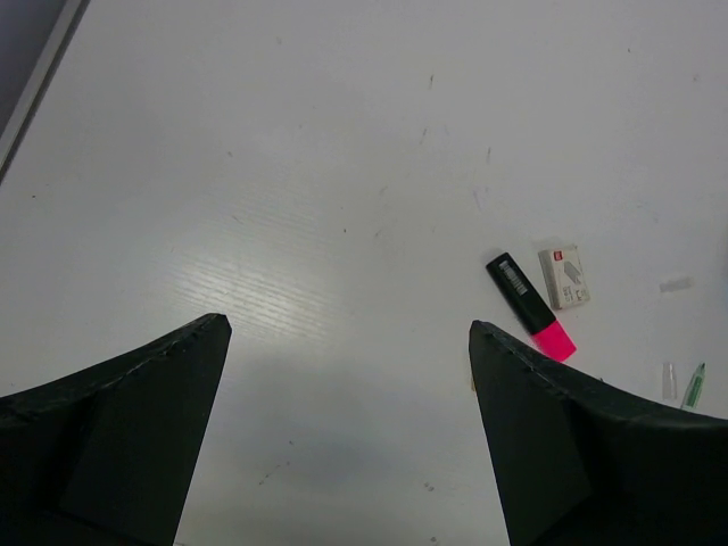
How much more distant than the point at (x=272, y=331) is the point at (x=586, y=250)? -> 2.4 inches
How much more distant than the point at (x=76, y=266) is the point at (x=257, y=27)? -> 2.1 inches
Let me check the distance from the point at (x=586, y=250) to the point at (x=34, y=205). -> 18.5 inches
